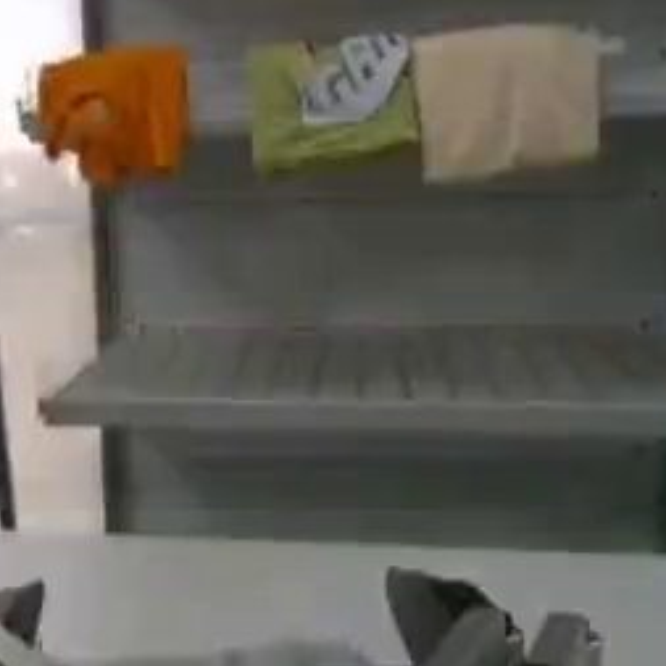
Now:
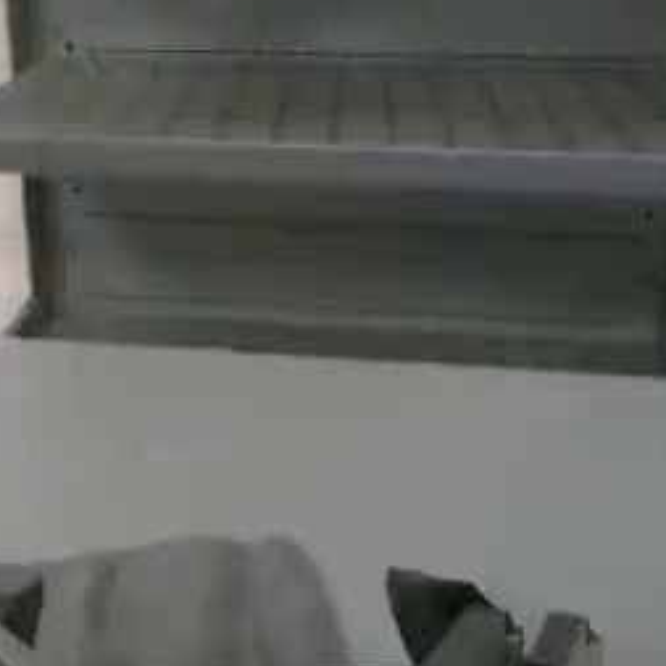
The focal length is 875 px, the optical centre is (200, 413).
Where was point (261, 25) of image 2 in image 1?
[299, 308]
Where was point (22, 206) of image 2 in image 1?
[101, 454]
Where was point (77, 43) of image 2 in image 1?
[148, 325]
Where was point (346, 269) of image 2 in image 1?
[379, 503]
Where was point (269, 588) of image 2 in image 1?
out of view
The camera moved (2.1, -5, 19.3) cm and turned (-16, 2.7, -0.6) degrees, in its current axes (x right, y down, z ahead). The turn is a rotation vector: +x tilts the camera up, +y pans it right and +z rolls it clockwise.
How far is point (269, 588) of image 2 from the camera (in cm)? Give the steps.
In image 1: out of view, so can't triangulate
Depth ≈ 25.9 cm
